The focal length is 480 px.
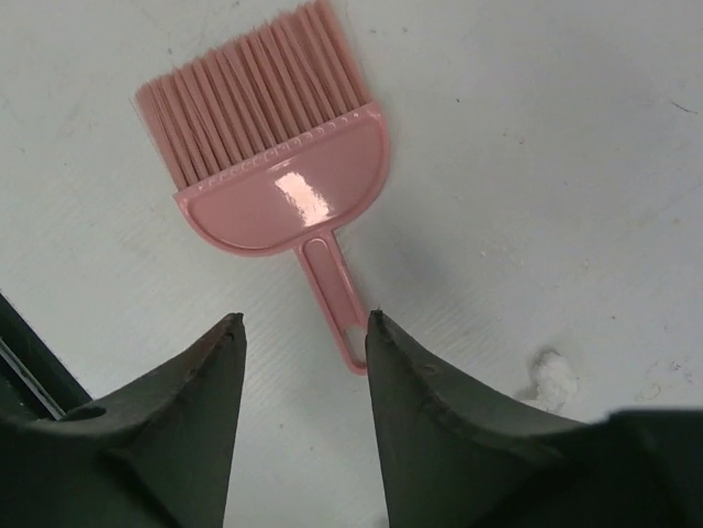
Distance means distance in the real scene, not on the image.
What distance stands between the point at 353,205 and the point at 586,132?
4.92 inches

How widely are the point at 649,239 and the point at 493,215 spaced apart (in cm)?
8.0

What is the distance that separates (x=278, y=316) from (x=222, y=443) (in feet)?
0.513

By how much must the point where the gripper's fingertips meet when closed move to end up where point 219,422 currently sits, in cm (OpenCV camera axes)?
(-1.5, 1.7, -4.4)

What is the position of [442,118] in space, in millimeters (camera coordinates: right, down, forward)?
(47, -77, 256)

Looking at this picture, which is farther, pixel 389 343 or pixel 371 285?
pixel 371 285

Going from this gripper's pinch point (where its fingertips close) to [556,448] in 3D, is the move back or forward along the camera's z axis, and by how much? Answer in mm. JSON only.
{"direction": "back", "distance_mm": 103}

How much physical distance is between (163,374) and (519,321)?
0.210 metres

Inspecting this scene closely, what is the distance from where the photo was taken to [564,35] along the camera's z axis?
0.252 metres

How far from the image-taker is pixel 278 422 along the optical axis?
26.7 cm

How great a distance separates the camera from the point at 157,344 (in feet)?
0.871

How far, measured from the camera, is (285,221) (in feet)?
0.845

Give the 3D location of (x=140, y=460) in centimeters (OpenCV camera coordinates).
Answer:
(-2.5, 2.3, 5.4)

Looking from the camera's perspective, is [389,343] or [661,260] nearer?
[389,343]

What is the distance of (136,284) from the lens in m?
0.264

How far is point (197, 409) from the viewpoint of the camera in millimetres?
82

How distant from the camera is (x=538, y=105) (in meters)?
0.255

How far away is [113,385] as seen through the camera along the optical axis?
0.878ft

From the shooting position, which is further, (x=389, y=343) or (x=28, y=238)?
(x=28, y=238)

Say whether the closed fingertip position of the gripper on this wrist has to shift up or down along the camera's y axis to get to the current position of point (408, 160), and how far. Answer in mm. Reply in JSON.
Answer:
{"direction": "up", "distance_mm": 75}

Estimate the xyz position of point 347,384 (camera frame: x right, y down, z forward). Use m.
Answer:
(-0.003, 0.067, 0.265)

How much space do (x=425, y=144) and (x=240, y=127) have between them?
0.330ft

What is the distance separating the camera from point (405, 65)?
25.5 cm

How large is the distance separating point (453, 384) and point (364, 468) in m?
0.193

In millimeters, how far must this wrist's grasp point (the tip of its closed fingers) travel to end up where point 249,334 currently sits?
125
